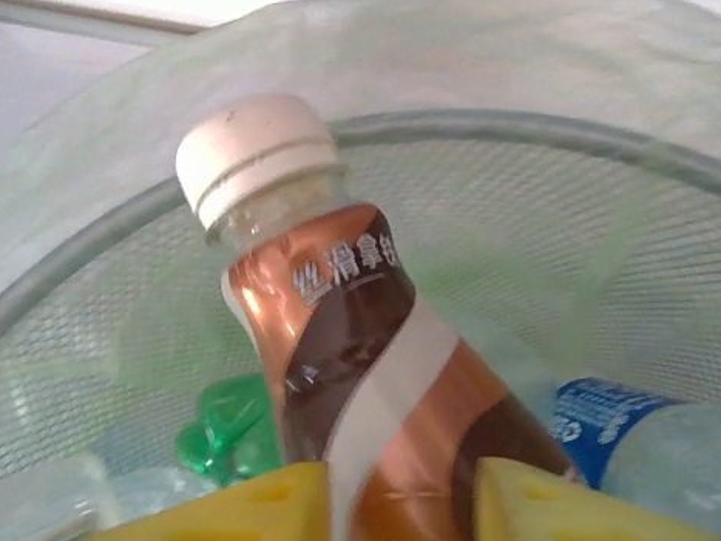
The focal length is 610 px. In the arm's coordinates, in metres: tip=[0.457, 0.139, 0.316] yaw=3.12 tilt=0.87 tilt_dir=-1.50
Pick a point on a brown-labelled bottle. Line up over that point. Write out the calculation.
Brown-labelled bottle: pixel (369, 368)
Spot straight below the gripper: (407, 493)
Gap right in the picture: about -0.005 m
Gap up in the picture: about 0.020 m
Picture right, in the arm's axes = (cos(yaw), sin(yaw)) = (cos(3.12), sin(3.12)) = (-1.000, 0.022)
Picture up, in the arm's axes = (-sin(yaw), cos(yaw)) = (-0.022, -1.000)
Move = gap right * picture right + gap up * picture up = -0.005 * (-1.000, 0.022) + 0.020 * (-0.022, -1.000) = (0.005, -0.020) m
New position = tip + move = (0.457, 0.139) + (0.005, -0.020) = (0.462, 0.119) m
Length of the move = sqrt(0.005^2 + (-0.020)^2) = 0.021 m
Lined up already (within 0.02 m)? 0.021 >= 0.02, so no
